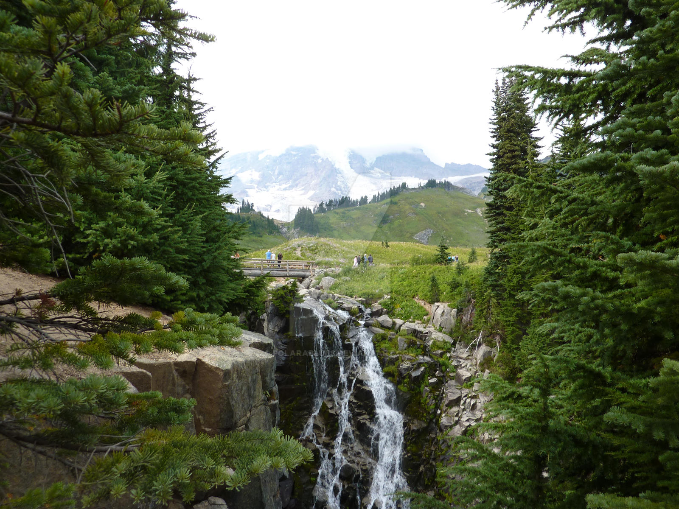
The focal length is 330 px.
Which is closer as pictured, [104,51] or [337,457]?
[104,51]

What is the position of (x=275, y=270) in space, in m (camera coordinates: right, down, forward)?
(-5.36, 1.34, 27.59)

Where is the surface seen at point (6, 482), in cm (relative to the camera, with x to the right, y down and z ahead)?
(-219, 150, 216)

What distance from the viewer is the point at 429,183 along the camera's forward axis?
35250 millimetres

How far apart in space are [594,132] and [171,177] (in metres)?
11.9

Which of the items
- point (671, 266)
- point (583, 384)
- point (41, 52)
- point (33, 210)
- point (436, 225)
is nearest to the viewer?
point (41, 52)

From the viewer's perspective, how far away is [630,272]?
10.4 feet

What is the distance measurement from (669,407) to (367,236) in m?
21.6

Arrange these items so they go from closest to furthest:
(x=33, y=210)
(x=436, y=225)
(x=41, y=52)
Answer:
(x=41, y=52) → (x=33, y=210) → (x=436, y=225)

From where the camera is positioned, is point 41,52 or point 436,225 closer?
point 41,52

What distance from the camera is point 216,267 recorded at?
1173cm

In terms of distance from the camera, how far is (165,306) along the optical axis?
410 inches

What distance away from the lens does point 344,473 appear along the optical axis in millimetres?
15180

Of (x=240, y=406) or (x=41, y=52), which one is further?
(x=240, y=406)

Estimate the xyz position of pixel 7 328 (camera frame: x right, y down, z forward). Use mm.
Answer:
(-2789, 626, 2762)

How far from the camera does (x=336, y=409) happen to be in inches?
660

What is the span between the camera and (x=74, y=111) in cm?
227

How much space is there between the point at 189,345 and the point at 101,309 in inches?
236

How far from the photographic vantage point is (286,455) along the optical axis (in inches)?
117

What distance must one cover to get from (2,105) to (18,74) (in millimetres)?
2268

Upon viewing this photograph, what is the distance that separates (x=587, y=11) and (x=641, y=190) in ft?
12.4

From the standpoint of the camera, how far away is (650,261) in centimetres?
286

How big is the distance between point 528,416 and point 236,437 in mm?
4003
